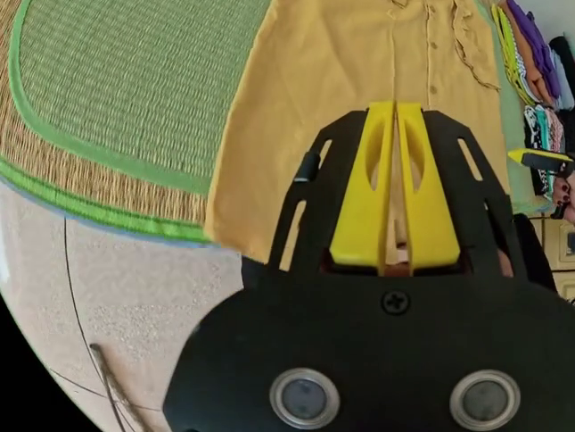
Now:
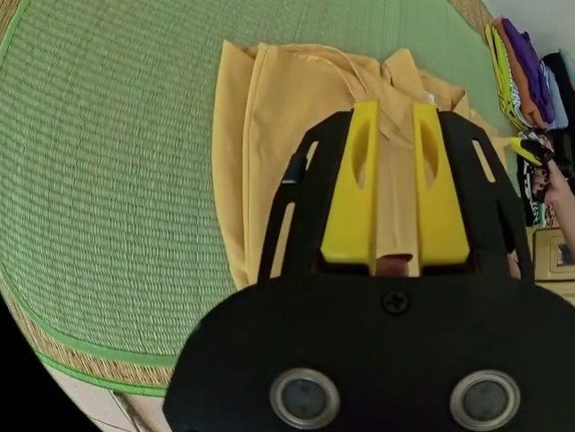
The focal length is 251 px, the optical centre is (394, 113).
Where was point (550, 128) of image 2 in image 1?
[557, 107]
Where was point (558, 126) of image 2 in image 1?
[565, 106]
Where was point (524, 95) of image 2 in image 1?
[529, 64]
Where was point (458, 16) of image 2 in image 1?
out of view
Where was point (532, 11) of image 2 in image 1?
out of view
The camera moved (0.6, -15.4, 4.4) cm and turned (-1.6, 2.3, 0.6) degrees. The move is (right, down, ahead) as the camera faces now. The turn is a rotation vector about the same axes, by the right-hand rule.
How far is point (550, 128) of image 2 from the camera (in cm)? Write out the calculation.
Match in image 1: (557, 107)
Lens distortion: too large to triangulate
Depth ≈ 119.8 cm
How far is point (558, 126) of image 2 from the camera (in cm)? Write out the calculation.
Match in image 1: (565, 106)
Lens distortion: too large to triangulate
Depth ≈ 118.0 cm
